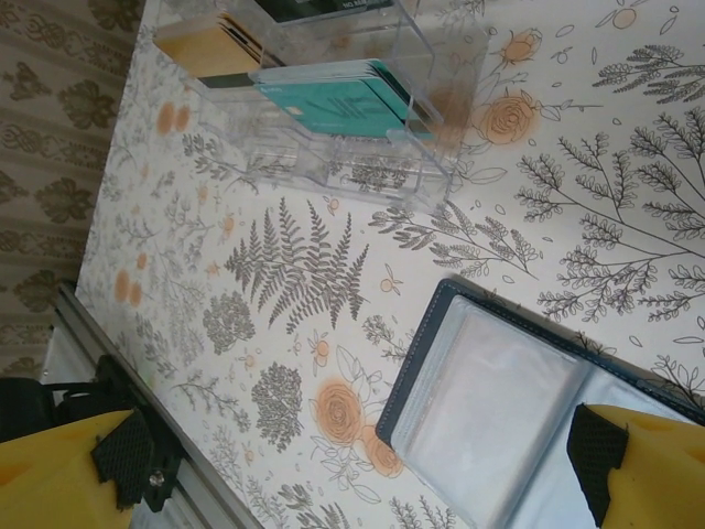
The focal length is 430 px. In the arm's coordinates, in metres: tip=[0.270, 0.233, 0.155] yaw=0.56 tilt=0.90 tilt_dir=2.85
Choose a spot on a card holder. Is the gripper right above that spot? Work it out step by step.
Card holder: at (488, 390)
Where the gripper would land: (542, 384)
Gap right in the picture ~ -0.026 m
Gap up in the picture ~ -0.004 m
Picture right, in the arm's axes = (cos(yaw), sin(yaw)) = (cos(0.56), sin(0.56)) = (0.847, 0.531)
Picture up, in the arm's axes = (-sin(yaw), cos(yaw)) = (-0.531, 0.847)
Move = gap right * picture right + gap up * picture up = -0.026 * (0.847, 0.531) + (-0.004) * (-0.531, 0.847) = (-0.020, -0.017) m
New position = tip + move = (0.270, 0.233) + (-0.020, -0.017) = (0.250, 0.216) m
Distance to move = sqrt((-0.020)**2 + (-0.017)**2) = 0.026 m
Lined up (within 0.02 m)? 0.026 >= 0.02, so no
